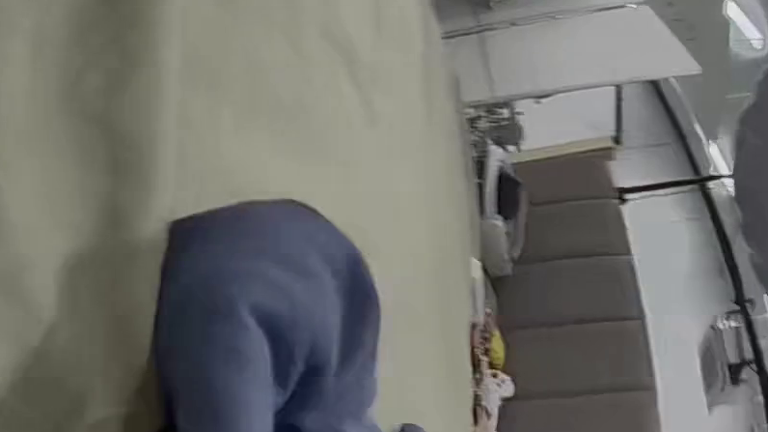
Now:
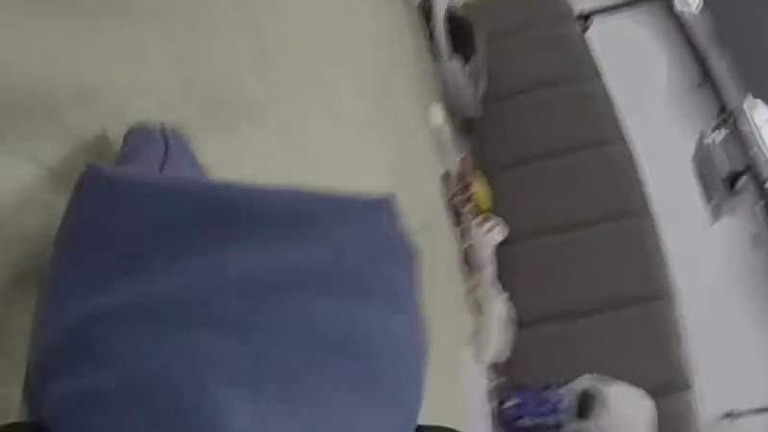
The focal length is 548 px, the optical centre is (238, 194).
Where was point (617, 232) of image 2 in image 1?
[617, 402]
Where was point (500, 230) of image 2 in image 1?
[507, 387]
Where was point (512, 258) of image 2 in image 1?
[514, 416]
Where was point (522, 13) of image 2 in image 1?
[566, 182]
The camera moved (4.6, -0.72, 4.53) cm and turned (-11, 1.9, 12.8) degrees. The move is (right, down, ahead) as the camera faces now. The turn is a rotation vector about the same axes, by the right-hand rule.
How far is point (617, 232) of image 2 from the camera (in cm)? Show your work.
Same point in image 1: (617, 402)
Lens distortion: too large to triangulate
Depth by eye ≈ 84.1 cm
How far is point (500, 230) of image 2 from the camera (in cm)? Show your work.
Same point in image 1: (507, 387)
Lens distortion: too large to triangulate
Depth by eye ≈ 91.0 cm
